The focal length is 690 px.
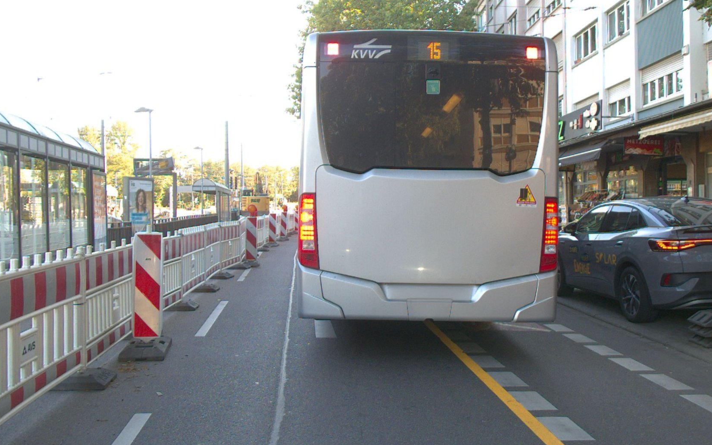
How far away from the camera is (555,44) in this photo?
257 inches

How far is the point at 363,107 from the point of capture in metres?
6.44

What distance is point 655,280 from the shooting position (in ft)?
28.6

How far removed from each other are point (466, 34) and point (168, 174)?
2412 cm

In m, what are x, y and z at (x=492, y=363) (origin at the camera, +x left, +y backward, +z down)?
(-1.36, -6.90, 1.33)

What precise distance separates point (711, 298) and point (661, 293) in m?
0.57

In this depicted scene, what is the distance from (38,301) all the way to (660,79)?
2120 centimetres

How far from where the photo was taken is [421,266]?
645 cm

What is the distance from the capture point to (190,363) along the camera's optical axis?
6843 mm

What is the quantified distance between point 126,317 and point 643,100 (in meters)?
20.2

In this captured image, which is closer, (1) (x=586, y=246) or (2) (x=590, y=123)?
(1) (x=586, y=246)

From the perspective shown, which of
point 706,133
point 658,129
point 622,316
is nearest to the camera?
point 622,316

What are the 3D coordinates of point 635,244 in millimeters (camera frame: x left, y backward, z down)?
(-3738, -9182, 277)

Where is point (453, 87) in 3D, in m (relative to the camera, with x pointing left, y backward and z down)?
(-0.91, -6.46, -1.21)

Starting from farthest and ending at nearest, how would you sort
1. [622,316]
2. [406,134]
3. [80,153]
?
[80,153], [622,316], [406,134]

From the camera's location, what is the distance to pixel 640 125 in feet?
60.7

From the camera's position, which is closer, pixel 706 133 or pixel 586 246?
pixel 586 246

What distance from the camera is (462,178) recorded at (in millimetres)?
6429

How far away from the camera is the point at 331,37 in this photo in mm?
6483

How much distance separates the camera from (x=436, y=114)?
6434 millimetres

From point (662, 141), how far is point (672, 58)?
2.47 meters

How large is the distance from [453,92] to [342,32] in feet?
3.87

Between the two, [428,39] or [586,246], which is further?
[586,246]
